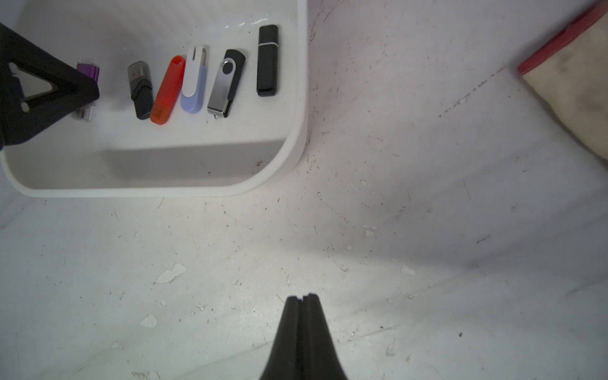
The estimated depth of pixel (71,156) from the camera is 24 centimeters.
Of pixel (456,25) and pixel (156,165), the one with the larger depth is pixel (156,165).
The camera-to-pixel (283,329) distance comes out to 7 centimeters.
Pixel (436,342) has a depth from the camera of 15 centimeters.
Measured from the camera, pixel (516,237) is 14 centimeters away.
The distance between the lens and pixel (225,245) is 19 centimeters.
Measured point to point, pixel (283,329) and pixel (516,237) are 17 centimeters apart.
